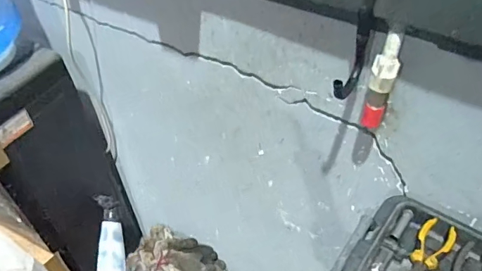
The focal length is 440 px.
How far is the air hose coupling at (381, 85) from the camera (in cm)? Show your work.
Edges: (398, 31), (365, 127)
Real size ≈ 14.4 cm
Size in pixels = √((398 − 365)² + (127 − 31)²) = 102 px
Depth = focal length × real size / size in pixels = 440 × 14.4 / 102 = 62.1 cm
